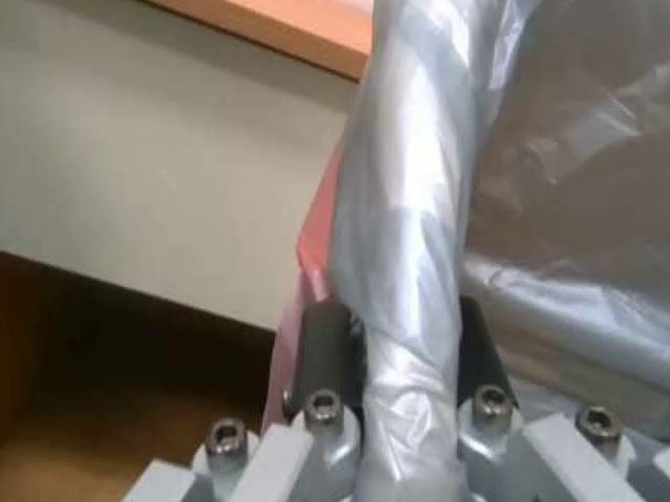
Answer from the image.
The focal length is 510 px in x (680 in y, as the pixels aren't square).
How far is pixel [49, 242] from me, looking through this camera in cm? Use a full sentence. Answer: Seen from the camera, pixel [49, 242] lies at a depth of 35.2 centimetres.
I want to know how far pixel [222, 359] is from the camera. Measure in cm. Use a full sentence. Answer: Relative to the camera, pixel [222, 359] sits at a depth of 70.8 centimetres.
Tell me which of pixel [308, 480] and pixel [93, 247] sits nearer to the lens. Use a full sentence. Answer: Measured from the camera, the closer of pixel [308, 480] and pixel [93, 247] is pixel [308, 480].
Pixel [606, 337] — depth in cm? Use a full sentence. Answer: In this image, the depth of pixel [606, 337] is roughly 18.6 centimetres.
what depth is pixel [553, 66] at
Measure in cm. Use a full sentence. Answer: Pixel [553, 66] sits 14.9 centimetres from the camera.
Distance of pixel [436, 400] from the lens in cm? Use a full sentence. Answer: Relative to the camera, pixel [436, 400] sits at a depth of 10.0 centimetres.
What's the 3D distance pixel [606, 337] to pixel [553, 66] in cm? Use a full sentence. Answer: Between pixel [606, 337] and pixel [553, 66], the distance is 8.3 centimetres.
